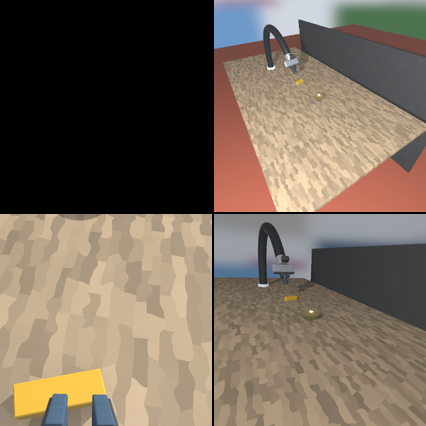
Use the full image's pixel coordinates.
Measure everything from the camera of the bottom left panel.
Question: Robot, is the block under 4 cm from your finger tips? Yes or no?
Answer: No

